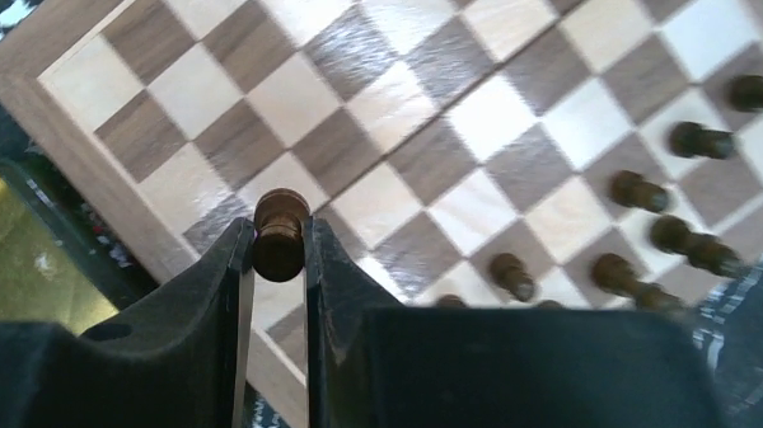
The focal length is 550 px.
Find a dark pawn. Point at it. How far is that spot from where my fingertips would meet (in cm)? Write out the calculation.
Where the fingertips would meet: pixel (278, 231), depth: about 14.9 cm
Dark pawn: pixel (693, 140), depth: about 22.6 cm
Ahead = object depth - fingertip depth = 22.6 - 14.9 = 7.7 cm
Right of the fingertips: about 16.8 cm
Down from the fingertips: about -2.8 cm
Distance = sqrt(ahead^2 + right^2 + down^2) = sqrt(7.7^2 + 16.8^2 + (-2.8)^2) = 18.7 cm
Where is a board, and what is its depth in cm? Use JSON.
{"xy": [412, 36], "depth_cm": 23.1}
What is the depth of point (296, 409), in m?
0.259
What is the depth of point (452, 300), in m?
0.248
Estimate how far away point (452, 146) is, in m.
0.238
